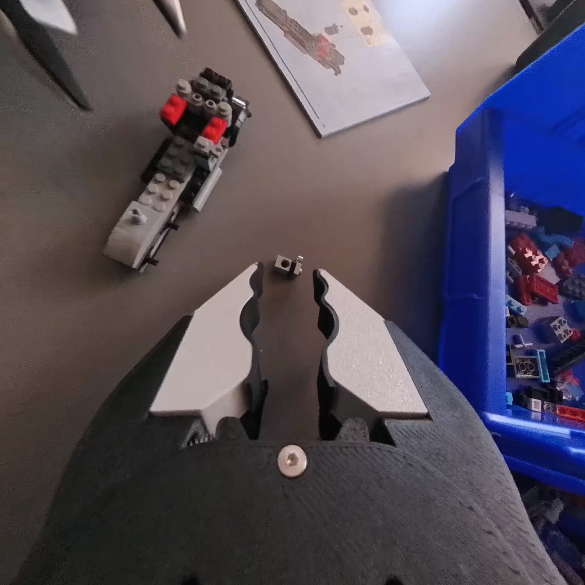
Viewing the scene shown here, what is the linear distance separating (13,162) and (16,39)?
7.7 centimetres

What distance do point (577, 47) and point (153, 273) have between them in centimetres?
26.6

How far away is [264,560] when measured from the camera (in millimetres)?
39

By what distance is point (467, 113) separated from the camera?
23.2 centimetres

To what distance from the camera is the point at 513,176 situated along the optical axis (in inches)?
8.15

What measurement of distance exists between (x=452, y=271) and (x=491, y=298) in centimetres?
3.1

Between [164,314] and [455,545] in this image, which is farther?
[164,314]

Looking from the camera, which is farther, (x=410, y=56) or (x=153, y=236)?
(x=410, y=56)

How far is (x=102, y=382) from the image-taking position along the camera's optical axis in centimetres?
13.0

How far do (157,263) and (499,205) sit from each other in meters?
0.204

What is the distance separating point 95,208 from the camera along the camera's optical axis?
0.475 feet

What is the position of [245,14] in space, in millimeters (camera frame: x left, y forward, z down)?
(37, 195, -221)

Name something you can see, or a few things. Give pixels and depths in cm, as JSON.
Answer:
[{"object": "flat pale-grey instruction sheet", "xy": [335, 63], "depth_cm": 20.6}]

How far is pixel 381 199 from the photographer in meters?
0.192

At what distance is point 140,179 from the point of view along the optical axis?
0.142 m

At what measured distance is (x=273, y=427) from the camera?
0.144 metres

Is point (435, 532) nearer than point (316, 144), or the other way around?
point (435, 532)

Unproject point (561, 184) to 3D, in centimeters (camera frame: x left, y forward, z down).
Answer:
(-22.5, 20.6, -9.0)
